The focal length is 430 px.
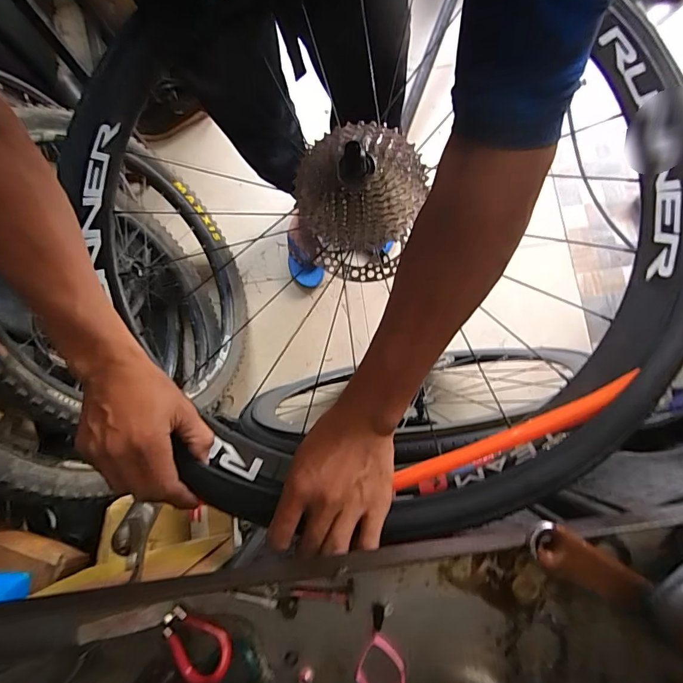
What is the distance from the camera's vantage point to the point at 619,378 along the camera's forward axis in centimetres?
38.7

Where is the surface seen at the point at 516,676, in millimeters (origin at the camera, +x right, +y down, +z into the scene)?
(117, 223, 290)

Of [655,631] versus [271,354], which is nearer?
[655,631]

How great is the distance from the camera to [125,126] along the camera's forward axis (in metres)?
0.485

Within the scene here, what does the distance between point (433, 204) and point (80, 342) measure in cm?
32.1

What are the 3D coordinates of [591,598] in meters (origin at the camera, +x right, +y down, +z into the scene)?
(0.169, 0.173, 0.292)

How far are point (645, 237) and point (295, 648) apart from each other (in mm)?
467

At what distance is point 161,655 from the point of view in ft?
0.984

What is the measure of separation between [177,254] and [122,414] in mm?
842

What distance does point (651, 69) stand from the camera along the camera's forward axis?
0.405 metres

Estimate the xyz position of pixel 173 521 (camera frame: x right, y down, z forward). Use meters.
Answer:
(-0.268, 0.287, 0.702)

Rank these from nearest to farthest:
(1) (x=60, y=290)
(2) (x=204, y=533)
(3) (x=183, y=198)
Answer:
(1) (x=60, y=290)
(2) (x=204, y=533)
(3) (x=183, y=198)

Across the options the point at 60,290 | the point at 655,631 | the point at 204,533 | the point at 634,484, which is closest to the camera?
the point at 655,631

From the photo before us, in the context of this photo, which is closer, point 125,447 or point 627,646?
point 627,646

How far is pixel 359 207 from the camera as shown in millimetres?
399

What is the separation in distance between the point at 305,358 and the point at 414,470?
0.766 m

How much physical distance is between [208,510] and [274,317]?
1.964ft

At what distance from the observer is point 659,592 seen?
0.272 m

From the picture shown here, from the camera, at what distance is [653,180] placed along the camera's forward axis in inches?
16.07

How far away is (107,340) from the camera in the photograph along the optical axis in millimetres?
388

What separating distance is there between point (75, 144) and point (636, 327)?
612mm

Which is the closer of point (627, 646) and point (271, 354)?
point (627, 646)

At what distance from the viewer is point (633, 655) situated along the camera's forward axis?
0.288 m
